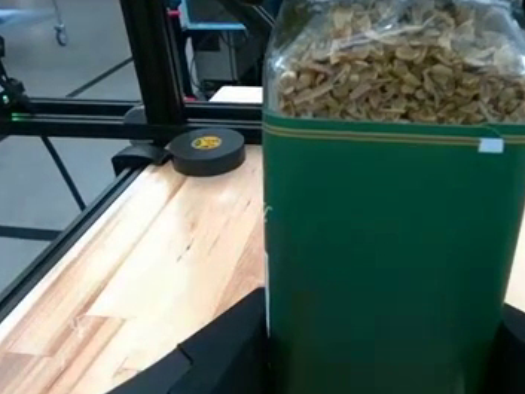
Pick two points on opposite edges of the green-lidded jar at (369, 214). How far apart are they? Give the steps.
Actual size ≈ 4.0 cm
Edge pixels: (265, 214), (521, 214)
Size in the image = 521 - 265 = 256 px
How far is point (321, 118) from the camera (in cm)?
6.8
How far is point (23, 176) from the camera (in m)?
2.32
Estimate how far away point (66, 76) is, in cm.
322.6
